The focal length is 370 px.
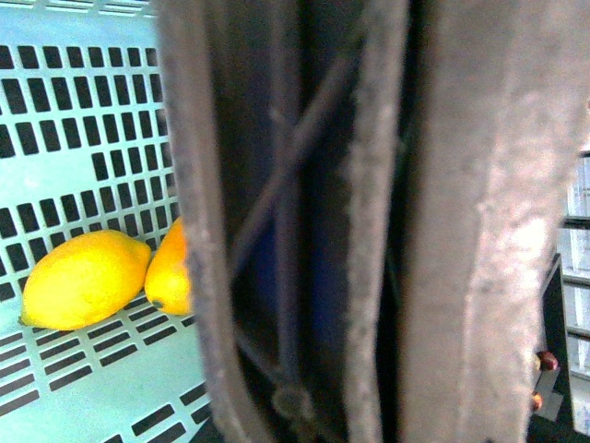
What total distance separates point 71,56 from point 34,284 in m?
0.155

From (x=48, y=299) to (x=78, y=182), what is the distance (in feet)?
0.283

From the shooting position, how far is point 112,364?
0.758ft

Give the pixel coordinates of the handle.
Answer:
[287, 165]

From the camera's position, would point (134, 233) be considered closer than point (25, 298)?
No

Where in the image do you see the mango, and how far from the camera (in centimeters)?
[83,277], 24.4 centimeters

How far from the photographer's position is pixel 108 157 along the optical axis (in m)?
0.279

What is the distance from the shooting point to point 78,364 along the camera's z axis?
23.1 centimetres

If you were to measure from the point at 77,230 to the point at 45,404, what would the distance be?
122 mm

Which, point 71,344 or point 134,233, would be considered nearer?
point 71,344

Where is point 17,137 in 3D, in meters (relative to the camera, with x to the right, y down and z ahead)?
(-0.183, -0.059, 0.240)

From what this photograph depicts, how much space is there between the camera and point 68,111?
0.837 feet

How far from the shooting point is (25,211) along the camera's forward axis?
252mm

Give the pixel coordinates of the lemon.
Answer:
(171, 267)

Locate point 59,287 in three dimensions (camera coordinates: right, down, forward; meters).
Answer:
(-0.154, 0.040, 0.239)

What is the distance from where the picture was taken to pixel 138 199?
30.0 cm

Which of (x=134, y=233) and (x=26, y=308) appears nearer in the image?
(x=26, y=308)

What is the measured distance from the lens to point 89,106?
0.263 meters

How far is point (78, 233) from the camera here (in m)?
0.276
